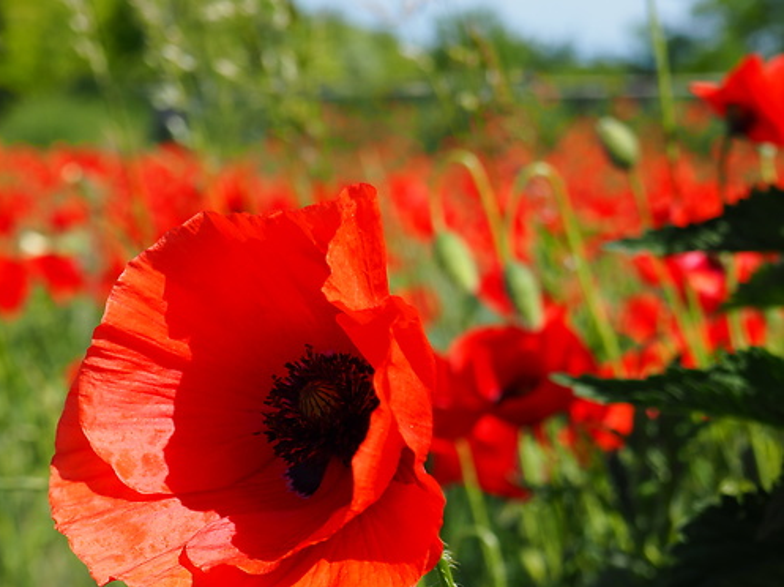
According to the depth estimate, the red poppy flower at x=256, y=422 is 311 millimeters from the camera.
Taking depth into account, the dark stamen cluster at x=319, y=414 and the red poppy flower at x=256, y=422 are 16 millimeters apart.
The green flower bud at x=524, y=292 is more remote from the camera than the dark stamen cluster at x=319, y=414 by 102 millimeters.
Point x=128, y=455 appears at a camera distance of 289 millimeters.
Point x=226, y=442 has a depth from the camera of 306 millimeters.
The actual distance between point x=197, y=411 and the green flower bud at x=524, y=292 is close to 126 millimeters.
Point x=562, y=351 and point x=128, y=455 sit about 139 millimeters from each other.
